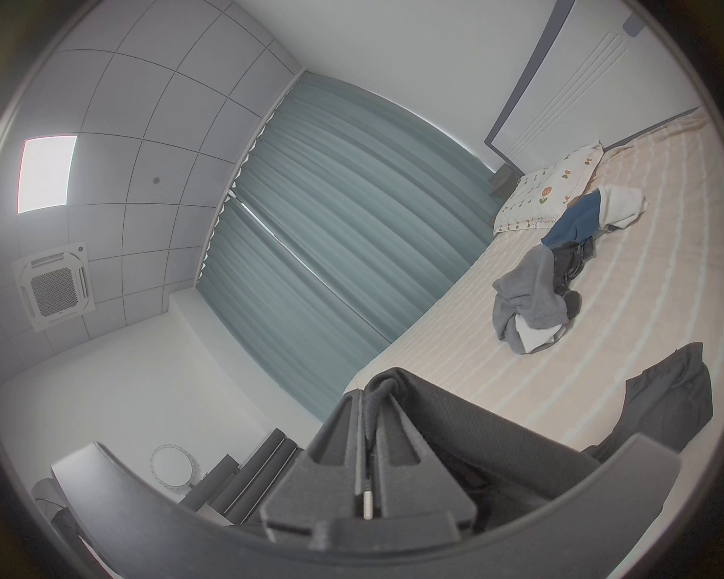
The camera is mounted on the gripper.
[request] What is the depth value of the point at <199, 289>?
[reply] ~2.53 meters.
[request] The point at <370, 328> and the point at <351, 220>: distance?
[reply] ~1.00 meters.
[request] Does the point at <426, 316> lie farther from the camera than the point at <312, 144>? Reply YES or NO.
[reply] NO.
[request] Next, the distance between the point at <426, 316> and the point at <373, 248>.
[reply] ~0.73 meters.
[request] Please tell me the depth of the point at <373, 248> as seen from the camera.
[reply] ~1.65 meters.
